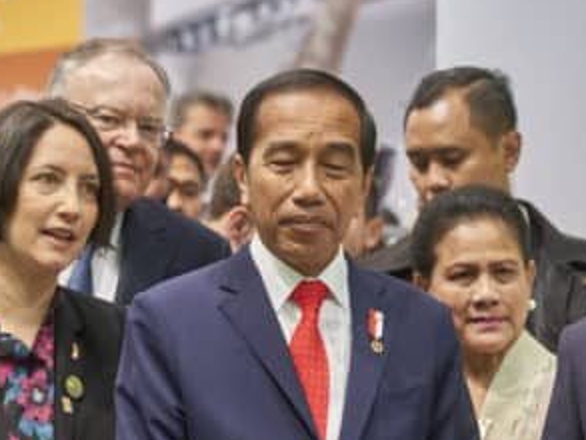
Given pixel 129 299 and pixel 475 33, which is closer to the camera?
pixel 129 299

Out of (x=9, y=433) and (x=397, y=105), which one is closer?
(x=9, y=433)

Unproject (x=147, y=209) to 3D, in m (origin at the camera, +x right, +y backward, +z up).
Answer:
(-0.32, -4.05, 0.02)

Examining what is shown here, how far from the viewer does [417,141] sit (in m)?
4.78

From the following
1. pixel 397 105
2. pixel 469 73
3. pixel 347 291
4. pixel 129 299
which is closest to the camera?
pixel 347 291

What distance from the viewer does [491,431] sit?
383 cm

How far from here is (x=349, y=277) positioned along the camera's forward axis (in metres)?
3.28

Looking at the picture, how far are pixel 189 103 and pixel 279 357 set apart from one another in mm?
4317

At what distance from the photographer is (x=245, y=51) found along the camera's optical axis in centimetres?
742

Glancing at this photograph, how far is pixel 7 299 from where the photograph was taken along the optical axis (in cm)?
347

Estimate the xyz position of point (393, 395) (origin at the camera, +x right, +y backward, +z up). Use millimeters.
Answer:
(171, -3152, -300)

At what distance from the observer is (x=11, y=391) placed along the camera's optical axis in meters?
3.37

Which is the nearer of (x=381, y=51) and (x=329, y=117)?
(x=329, y=117)

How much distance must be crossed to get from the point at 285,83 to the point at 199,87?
4354mm

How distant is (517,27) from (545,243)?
3.29ft

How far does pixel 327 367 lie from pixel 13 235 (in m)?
0.70

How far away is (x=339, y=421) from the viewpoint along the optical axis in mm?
3127

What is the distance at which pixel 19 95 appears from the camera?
8.18m

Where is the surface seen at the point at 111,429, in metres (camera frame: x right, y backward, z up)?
(-0.34, -3.40, -0.39)

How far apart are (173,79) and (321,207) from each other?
457 cm

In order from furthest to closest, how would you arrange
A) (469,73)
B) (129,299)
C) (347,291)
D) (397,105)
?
(397,105) → (469,73) → (129,299) → (347,291)

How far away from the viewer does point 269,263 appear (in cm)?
324

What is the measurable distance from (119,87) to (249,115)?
2.92ft
